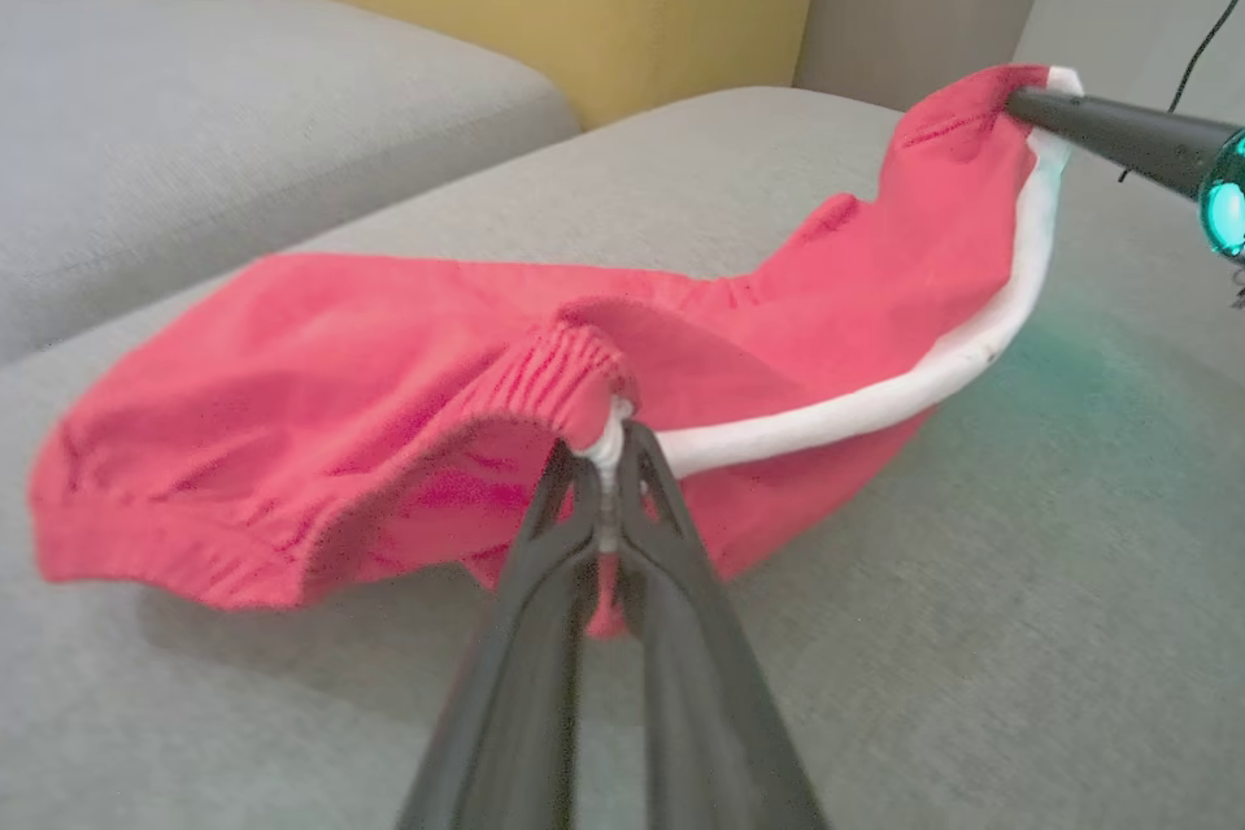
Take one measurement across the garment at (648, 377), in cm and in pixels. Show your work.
True span ≈ 28.8 cm
Opposite edges: (37, 537), (1042, 275)
Span in the image = √((1042 - 37)² + (537 - 275)²) = 1039 px
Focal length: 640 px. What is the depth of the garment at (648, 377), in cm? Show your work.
Distance = focal length · true span / span in the image = 640 · 28.8 / 1039 = 17.7 cm
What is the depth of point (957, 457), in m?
0.232
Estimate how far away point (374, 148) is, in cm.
52.6
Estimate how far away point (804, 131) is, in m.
0.469
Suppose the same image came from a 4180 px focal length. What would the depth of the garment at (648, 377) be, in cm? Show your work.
Distance = focal length · true span / span in the image = 4180 · 28.8 / 1039 = 115.9 cm
